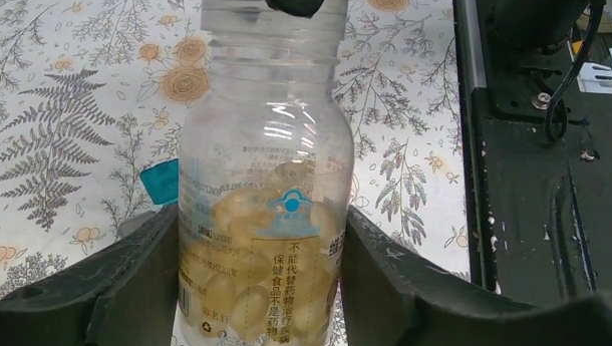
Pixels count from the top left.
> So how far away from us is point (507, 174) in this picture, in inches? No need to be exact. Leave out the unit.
13
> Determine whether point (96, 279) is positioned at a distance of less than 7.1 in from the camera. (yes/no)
yes
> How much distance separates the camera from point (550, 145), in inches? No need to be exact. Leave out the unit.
14
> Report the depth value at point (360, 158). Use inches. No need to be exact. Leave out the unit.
13
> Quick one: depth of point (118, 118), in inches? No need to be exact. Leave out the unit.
14
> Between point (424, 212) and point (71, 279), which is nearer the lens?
point (71, 279)
